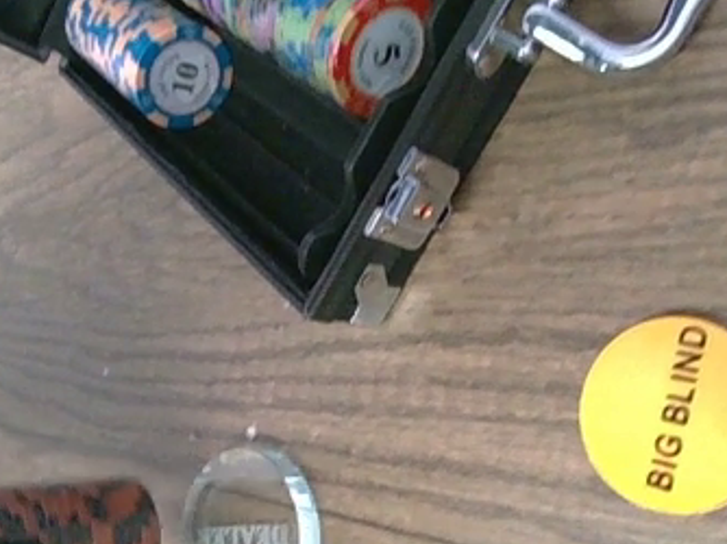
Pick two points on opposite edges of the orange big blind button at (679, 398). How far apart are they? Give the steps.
Physical size ~ 4.7 cm
Edge pixels: (679, 316), (679, 514)
Size in pixels = 514 - 316 = 198 px
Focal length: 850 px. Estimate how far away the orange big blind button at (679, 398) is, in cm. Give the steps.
Distance from the camera = focal length * physical size / size in pixels = 850 * 4.7 / 198 = 20.2 cm
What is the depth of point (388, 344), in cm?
26.9
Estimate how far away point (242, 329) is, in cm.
31.6
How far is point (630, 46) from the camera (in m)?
0.213
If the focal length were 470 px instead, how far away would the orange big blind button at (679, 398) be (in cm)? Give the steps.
Distance from the camera = focal length * physical size / size in pixels = 470 * 4.7 / 198 = 11.2 cm
